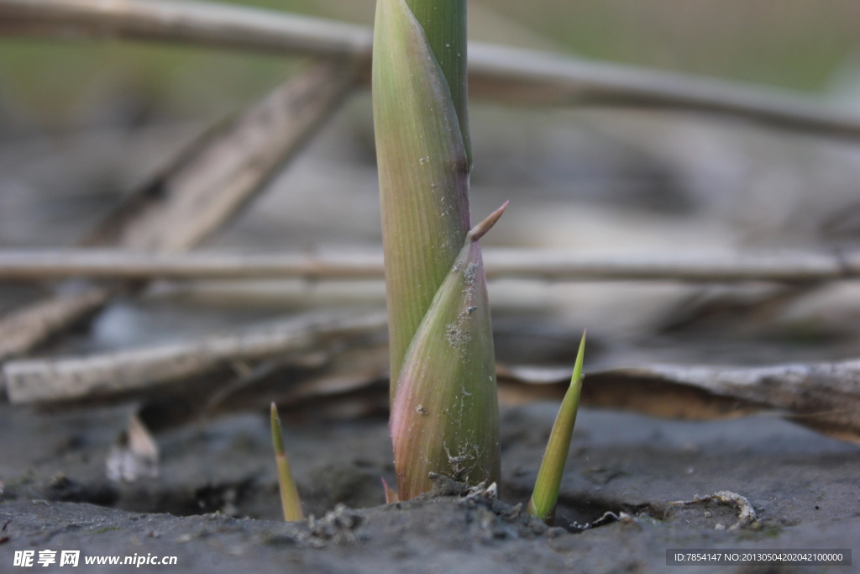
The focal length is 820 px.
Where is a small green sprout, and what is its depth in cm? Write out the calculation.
Pixel: (558, 447)
Edge pixels: (540, 518), (584, 334)
Apparent size = sqrt((584 - 540)^2 + (518 - 334)^2) = 189 px
Physical size: about 2.6 cm
Distance from the camera = focal length * physical size / apparent size = 820 * 2.6 / 189 = 11.3 cm
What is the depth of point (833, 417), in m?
0.141
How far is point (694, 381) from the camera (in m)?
0.147
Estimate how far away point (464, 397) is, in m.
0.113
